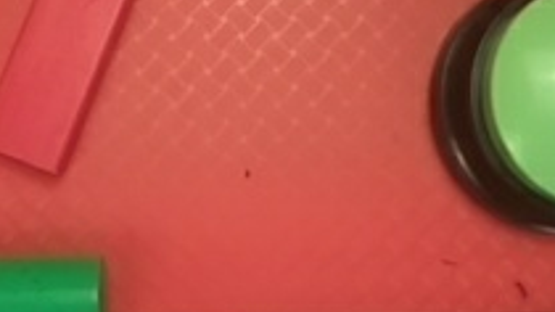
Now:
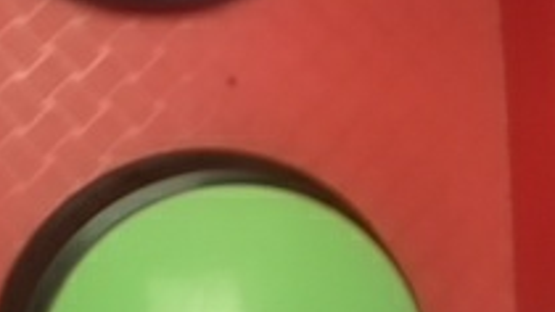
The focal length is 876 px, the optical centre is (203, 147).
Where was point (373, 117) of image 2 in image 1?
out of view
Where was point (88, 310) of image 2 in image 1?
[519, 47]
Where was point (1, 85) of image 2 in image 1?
out of view
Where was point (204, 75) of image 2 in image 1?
out of view
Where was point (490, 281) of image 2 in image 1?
out of view
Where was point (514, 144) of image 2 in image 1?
out of view
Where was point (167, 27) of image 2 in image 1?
out of view
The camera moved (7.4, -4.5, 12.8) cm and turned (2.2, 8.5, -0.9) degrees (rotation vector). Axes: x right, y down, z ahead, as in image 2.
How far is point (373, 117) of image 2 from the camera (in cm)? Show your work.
Match in image 1: out of view, so can't triangulate
Depth by eye ~ 19.0 cm
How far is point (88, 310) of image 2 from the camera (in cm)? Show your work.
Match in image 1: (519, 47)
Lens distortion: small
Corrected for the turn = (519, 47) rotated by (-2.2, -8.5, 0.9) degrees = (379, 88)
Parallax in x = 379 - 88 = 291 px
Pixels from centre = 379 - 203 = 176 px
Depth = (focal length * move right - pixels from centre * move ahead) / parallax = (876 * 7.4 - 176 * 12.8) / 291 = (6482.4 - 2252.8) / 291 = 4229.6 / 291 = 14.5 cm
